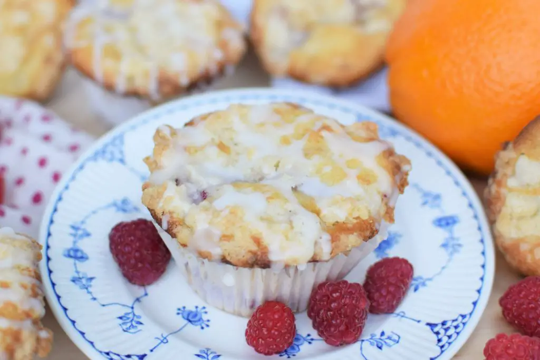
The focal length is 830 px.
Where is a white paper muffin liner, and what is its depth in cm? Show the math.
Position in the image: (262, 281)
Edges: (187, 283), (377, 245)
Span in the image = √((377 - 187)² + (283 - 245)²) = 194 px
True span ≈ 6.1 cm
Distance from the camera = focal length × true span / span in the image = 830 × 6.1 / 194 = 26.1 cm
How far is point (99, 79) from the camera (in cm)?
33.5
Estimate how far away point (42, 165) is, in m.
0.317
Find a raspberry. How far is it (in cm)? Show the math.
Position in the image: (138, 251)
Edges: (122, 222), (155, 280)
Span in the image = √((155 - 122)² + (280 - 222)²) = 67 px
True span ≈ 2.2 cm
Distance from the camera = focal length × true span / span in the image = 830 × 2.2 / 67 = 27.3 cm
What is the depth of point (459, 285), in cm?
26.8
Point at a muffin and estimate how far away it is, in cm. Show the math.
Position in the image: (269, 200)
Edges: (151, 213), (405, 185)
Span in the image = √((405 - 151)² + (213 - 185)²) = 256 px
True span ≈ 8.0 cm
Distance from the camera = focal length × true span / span in the image = 830 × 8.0 / 256 = 25.9 cm
